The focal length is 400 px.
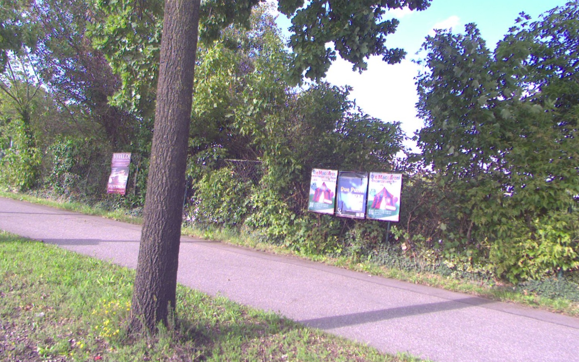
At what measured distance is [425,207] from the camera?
730cm

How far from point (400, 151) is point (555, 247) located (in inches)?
127

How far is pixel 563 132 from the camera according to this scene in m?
7.80

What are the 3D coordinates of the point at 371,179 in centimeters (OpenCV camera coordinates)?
(156, -1, 762)

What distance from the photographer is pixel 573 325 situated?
513 centimetres

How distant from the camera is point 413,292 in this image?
5.98 metres

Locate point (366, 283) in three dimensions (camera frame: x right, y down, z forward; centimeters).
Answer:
(121, 156, 625)

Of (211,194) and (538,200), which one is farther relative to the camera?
(211,194)

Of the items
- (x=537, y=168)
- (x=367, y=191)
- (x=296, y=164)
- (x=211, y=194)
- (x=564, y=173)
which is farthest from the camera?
(x=211, y=194)

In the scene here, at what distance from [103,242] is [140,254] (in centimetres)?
117

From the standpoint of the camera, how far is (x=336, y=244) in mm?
7860

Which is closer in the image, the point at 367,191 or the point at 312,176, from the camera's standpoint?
the point at 367,191

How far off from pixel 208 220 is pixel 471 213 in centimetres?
569

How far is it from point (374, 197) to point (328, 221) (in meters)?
1.05

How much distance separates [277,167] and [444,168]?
10.8 ft

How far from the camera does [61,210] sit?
1144 centimetres

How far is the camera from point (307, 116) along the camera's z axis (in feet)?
27.9

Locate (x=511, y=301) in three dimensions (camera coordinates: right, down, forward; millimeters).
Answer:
(3323, 1746, 5970)

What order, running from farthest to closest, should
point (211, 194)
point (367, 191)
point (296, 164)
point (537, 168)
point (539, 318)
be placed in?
point (211, 194)
point (296, 164)
point (367, 191)
point (537, 168)
point (539, 318)

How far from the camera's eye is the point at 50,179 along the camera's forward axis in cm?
1318

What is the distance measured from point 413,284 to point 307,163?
3368 mm

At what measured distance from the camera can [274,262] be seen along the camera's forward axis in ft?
23.6
